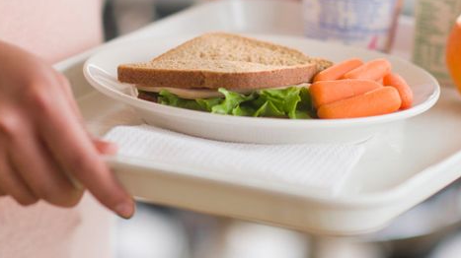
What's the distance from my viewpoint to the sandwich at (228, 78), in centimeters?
100.1 centimeters

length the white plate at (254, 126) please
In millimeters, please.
211 millimeters

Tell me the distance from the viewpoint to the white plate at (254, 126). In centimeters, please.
96.2 centimeters

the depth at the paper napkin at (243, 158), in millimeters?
931 millimeters

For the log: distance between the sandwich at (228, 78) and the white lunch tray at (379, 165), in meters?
0.109 meters

